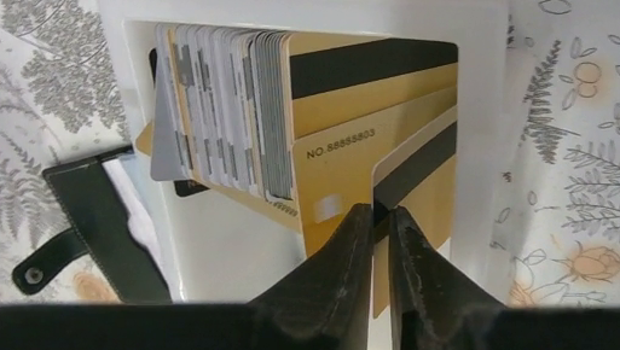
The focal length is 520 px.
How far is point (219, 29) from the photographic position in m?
0.156

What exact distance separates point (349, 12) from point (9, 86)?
273 mm

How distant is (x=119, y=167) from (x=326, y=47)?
0.202m

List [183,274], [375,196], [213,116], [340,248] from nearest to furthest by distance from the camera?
[340,248] → [375,196] → [213,116] → [183,274]

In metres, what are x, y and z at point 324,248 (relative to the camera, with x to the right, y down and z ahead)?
(0.003, 0.015, 0.107)

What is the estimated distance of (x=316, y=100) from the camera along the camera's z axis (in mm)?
150

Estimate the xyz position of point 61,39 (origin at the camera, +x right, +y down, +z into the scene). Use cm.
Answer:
(-13.1, -7.3, 29.4)

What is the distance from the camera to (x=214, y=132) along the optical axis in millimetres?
167

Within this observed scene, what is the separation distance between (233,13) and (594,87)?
12.7 cm

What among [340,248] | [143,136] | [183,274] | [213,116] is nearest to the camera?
[340,248]

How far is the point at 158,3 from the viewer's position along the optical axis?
164mm

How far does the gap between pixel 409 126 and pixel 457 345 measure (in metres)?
0.129

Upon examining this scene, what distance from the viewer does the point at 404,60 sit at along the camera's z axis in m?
0.160

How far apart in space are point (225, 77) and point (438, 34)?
0.064m

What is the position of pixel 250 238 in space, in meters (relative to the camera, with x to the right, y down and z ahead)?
(-0.025, 0.027, 0.233)

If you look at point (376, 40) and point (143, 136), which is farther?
point (143, 136)

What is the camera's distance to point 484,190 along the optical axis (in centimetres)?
14.7

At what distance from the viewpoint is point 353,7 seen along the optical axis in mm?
136

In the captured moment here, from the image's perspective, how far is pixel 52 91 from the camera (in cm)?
31.8

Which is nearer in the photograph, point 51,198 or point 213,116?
point 213,116

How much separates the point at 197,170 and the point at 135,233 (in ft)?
0.566

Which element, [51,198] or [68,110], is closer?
[68,110]

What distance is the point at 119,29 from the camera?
17.4 cm
